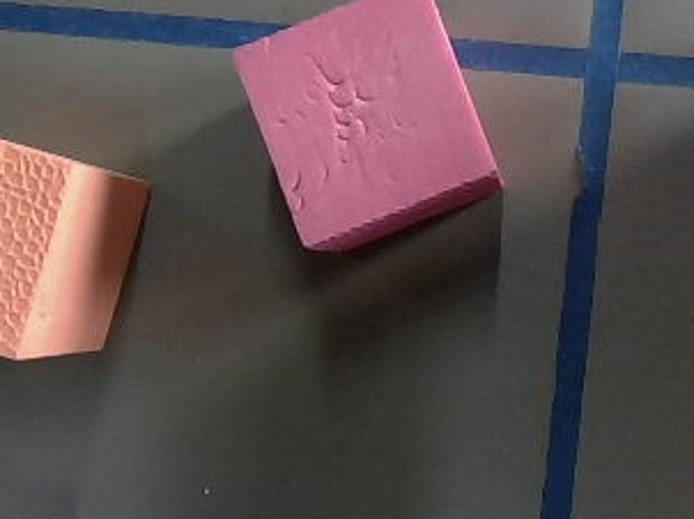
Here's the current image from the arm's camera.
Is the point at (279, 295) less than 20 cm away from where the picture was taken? no
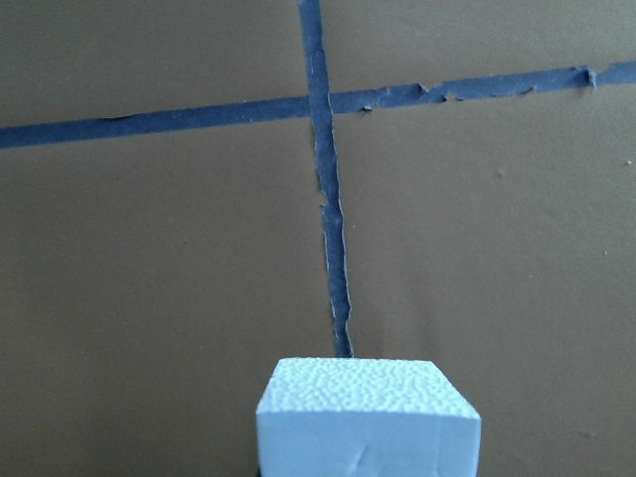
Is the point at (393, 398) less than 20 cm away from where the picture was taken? yes
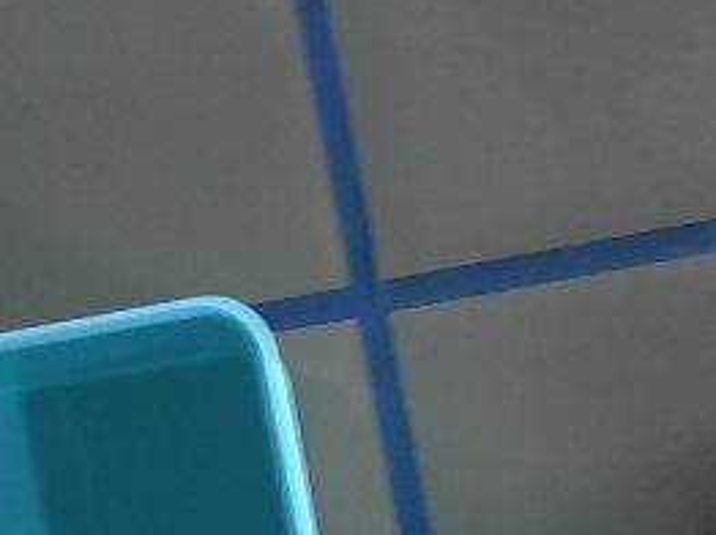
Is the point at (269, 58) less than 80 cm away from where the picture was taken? yes
